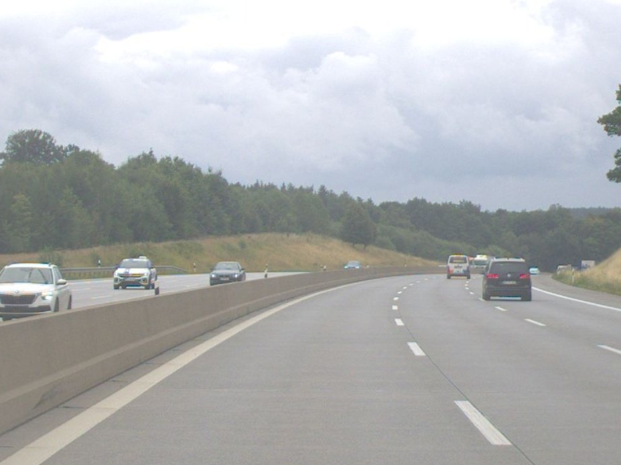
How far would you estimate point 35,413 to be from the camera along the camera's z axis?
2049 cm

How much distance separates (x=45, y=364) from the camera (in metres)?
21.8

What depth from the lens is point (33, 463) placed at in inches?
667

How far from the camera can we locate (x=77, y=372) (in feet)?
78.7

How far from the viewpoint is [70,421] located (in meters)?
21.2

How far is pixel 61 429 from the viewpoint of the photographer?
66.2ft

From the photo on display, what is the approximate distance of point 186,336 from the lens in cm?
3859

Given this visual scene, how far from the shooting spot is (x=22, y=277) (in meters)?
58.9

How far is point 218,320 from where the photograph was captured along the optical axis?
149 ft
